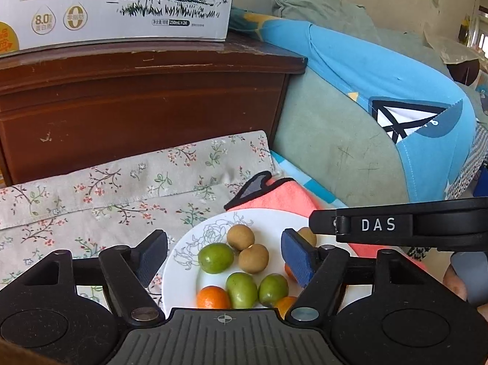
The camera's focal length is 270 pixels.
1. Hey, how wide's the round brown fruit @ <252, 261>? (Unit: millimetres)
30
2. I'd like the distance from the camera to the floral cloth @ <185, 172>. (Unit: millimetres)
358
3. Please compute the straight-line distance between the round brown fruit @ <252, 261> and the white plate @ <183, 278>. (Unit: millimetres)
66
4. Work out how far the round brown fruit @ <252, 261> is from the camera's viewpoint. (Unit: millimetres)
244
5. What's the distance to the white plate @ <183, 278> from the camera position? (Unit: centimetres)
23.2
